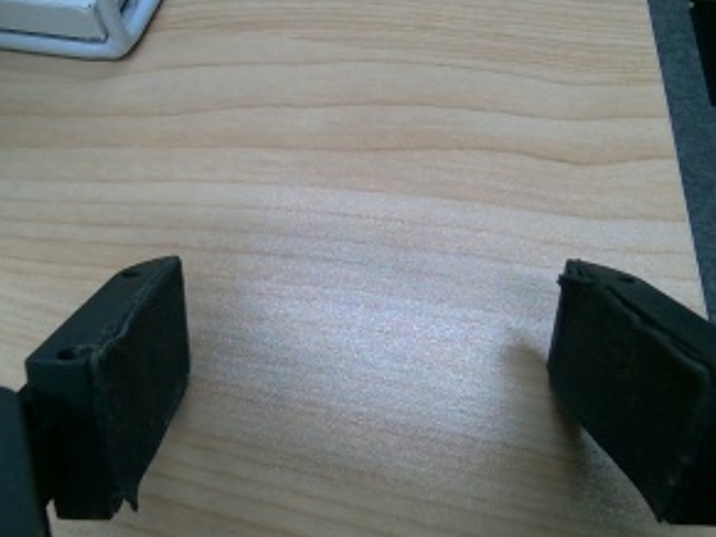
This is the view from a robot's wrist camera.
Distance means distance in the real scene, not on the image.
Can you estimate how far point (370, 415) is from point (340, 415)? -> I get 0.6 centimeters.
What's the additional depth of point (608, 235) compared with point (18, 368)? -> It's 2.4 centimeters farther away.
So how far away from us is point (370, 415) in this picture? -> The camera is 10.0 centimeters from point (370, 415).
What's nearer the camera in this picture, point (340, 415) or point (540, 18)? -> Should be point (340, 415).
